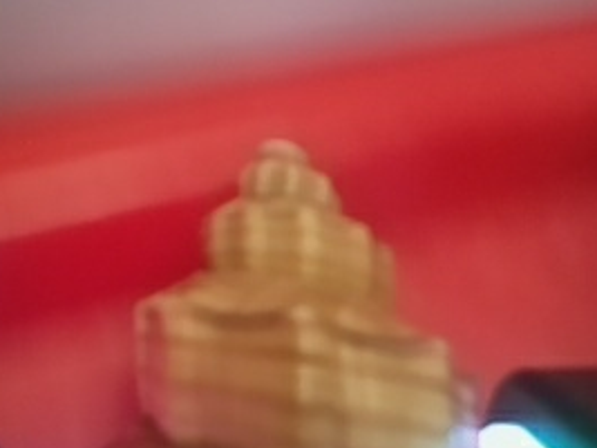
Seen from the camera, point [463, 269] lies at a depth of 90 mm.
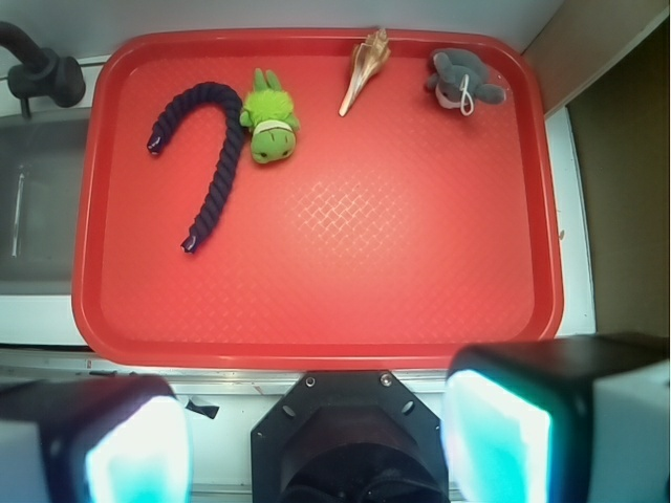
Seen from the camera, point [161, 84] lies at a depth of 317 mm.
